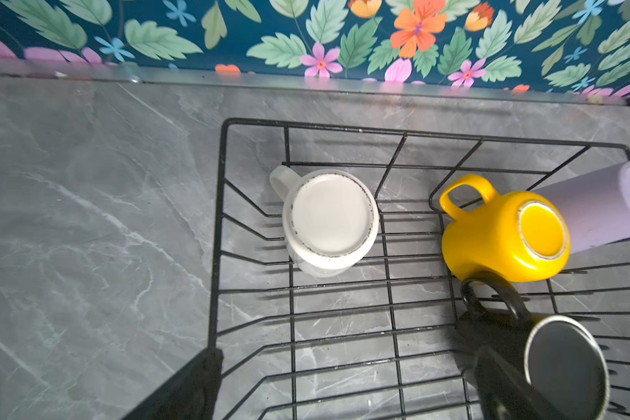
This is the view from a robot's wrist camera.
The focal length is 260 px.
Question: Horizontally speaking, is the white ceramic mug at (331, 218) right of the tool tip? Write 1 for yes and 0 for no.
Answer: 0

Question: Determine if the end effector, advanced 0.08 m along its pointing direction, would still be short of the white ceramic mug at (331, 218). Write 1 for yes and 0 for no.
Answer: 1

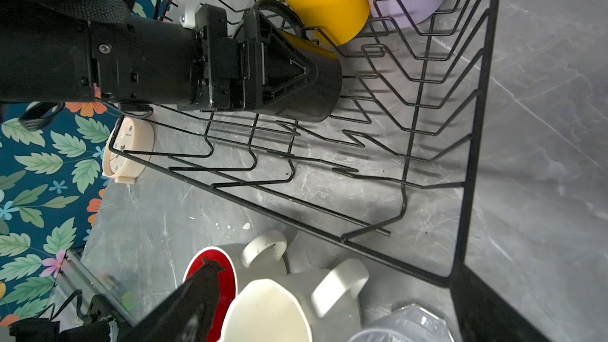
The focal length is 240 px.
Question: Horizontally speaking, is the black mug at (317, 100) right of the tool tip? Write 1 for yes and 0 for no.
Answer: 0

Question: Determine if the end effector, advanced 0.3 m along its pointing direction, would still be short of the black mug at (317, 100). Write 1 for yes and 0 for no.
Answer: 0

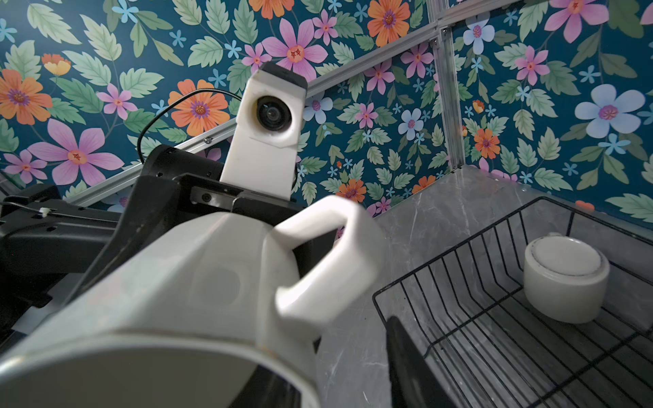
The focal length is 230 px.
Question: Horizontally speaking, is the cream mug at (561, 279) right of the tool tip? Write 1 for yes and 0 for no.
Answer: 1

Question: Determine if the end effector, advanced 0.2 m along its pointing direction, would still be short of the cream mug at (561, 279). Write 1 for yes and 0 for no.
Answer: 0

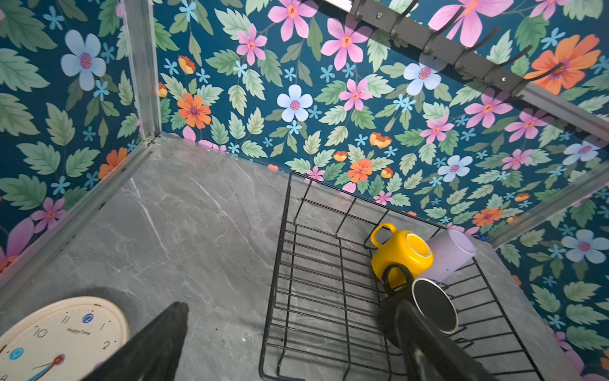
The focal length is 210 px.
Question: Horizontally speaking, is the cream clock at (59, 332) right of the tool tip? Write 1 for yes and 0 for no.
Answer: 0

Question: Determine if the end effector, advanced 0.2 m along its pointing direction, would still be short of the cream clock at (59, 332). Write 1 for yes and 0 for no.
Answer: 0

